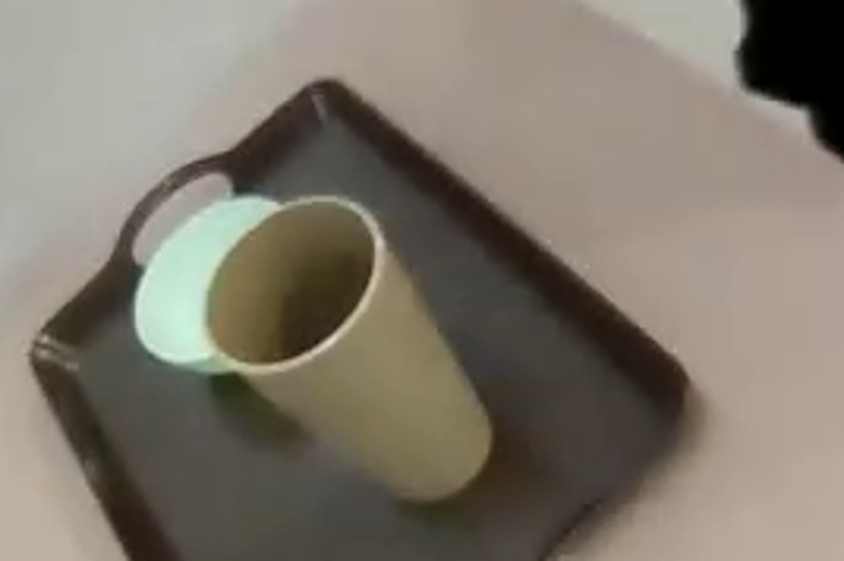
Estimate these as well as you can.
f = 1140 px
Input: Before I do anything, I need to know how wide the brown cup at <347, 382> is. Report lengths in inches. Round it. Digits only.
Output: 3
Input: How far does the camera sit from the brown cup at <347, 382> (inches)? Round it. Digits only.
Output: 18
